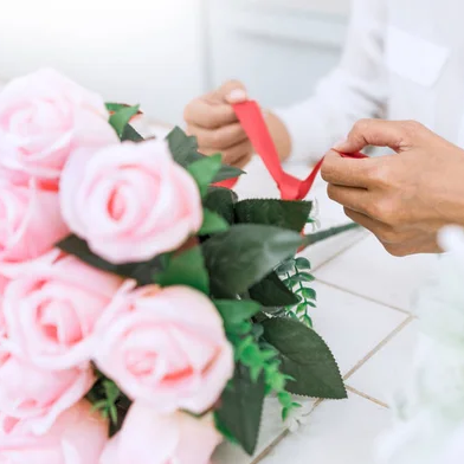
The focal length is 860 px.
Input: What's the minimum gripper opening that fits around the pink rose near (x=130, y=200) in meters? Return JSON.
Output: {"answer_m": 0.08}
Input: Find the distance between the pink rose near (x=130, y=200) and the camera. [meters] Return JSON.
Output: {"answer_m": 0.49}
